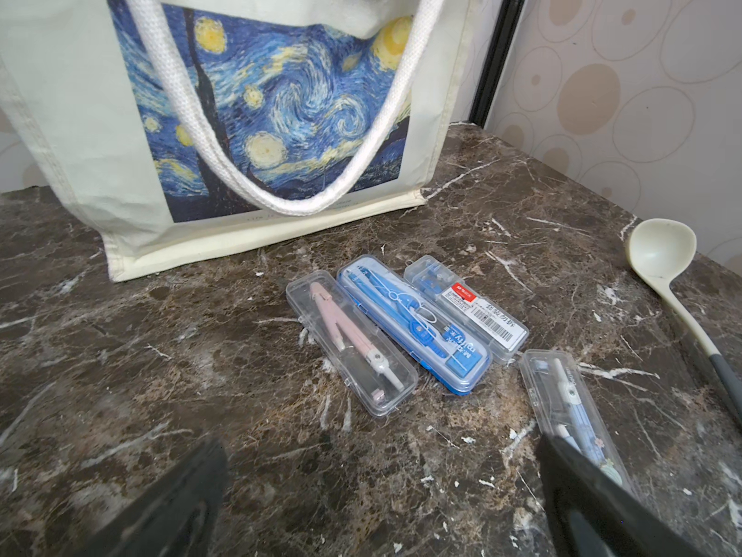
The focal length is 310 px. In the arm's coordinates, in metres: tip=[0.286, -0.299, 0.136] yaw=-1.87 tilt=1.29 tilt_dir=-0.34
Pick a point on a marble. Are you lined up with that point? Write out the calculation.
Marble: at (92, 374)
Spot straight below the gripper: (350, 539)
Offset right in the image ≈ -0.195 m
Offset up in the image ≈ 0.085 m
Image right, in the arm's axes = (cos(yaw), sin(yaw)) = (cos(-1.87), sin(-1.87)) = (-0.295, -0.956)
Image up, in the arm's axes = (-sin(yaw), cos(yaw)) = (0.956, -0.295)
Move = offset right * image right + offset up * image up = -0.195 * (-0.295, -0.956) + 0.085 * (0.956, -0.295) = (0.139, 0.161) m
New position = tip + move = (0.286, -0.299) + (0.139, 0.161) = (0.425, -0.138) m
Distance to move = sqrt(0.139^2 + 0.161^2) = 0.213 m
Lined up (within 0.02 m)? 0.213 >= 0.02, so no
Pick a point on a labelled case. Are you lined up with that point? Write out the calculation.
Labelled case: at (438, 341)
Spot straight below the gripper: (350, 539)
Offset right in the image ≈ 0.064 m
Offset up in the image ≈ 0.123 m
Image right, in the arm's axes = (cos(yaw), sin(yaw)) = (cos(-1.87), sin(-1.87)) = (-0.295, -0.956)
Image up, in the arm's axes = (-sin(yaw), cos(yaw)) = (0.956, -0.295)
Move = offset right * image right + offset up * image up = 0.064 * (-0.295, -0.956) + 0.123 * (0.956, -0.295) = (0.099, -0.097) m
New position = tip + move = (0.286, -0.299) + (0.099, -0.097) = (0.385, -0.396) m
Distance to move = sqrt(0.099^2 + (-0.097)^2) = 0.139 m
Lined up (within 0.02 m)? 0.139 >= 0.02, so no
